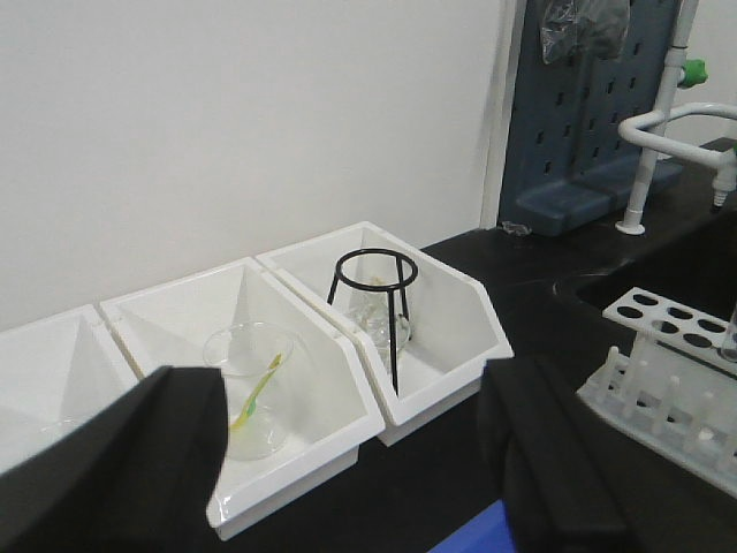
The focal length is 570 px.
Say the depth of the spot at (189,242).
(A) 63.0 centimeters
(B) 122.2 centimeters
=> (A)
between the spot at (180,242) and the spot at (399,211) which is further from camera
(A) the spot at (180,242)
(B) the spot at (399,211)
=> (B)
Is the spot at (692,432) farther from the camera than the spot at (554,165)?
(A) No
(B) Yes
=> (A)
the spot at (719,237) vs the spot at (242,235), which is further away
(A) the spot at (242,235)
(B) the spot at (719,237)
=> (B)
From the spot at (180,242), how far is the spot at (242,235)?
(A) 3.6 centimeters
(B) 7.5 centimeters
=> (B)
